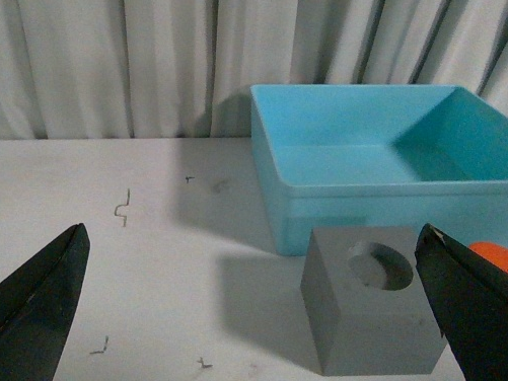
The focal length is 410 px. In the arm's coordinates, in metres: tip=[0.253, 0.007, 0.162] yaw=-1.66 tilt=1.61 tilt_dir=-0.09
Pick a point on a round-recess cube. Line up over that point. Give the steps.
Round-recess cube: at (370, 312)
Going straight down, the gripper lands: below the picture
Offset right in the picture ≈ 0.114 m
Offset up in the picture ≈ 0.117 m
Picture right, in the arm's axes = (cos(yaw), sin(yaw)) = (cos(-1.66), sin(-1.66)) = (-0.089, -0.996)
Picture up, in the arm's axes = (-sin(yaw), cos(yaw)) = (0.996, -0.089)
Move = offset right × picture right + offset up × picture up = 0.114 × (-0.089, -0.996) + 0.117 × (0.996, -0.089) = (0.106, -0.124) m
Target = tip + move = (0.253, 0.007) + (0.106, -0.124) = (0.359, -0.117) m
Length of the move = √(0.106² + (-0.124)²) = 0.163 m
Lined up before moving (within 0.02 m)? 0.163 ≥ 0.02, so no
